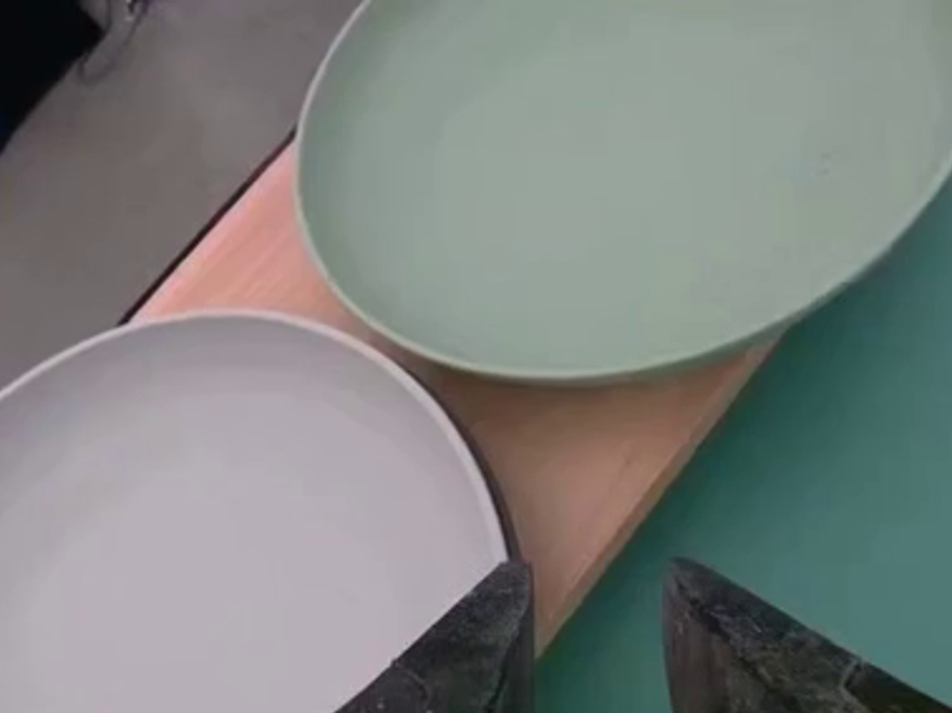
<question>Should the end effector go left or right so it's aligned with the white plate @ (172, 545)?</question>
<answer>left</answer>
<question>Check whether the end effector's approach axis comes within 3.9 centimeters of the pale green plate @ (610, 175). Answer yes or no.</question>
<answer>no</answer>
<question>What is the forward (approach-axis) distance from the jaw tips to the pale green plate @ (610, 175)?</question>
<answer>about 18.5 centimeters</answer>
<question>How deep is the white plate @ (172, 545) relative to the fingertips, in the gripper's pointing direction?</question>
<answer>about 13.5 centimeters</answer>
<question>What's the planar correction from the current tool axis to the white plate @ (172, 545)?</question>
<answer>left 12.5 centimeters, down 5.7 centimeters</answer>
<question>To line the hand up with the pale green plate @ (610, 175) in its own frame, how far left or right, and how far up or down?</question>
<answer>right 1.4 centimeters, up 5.2 centimeters</answer>
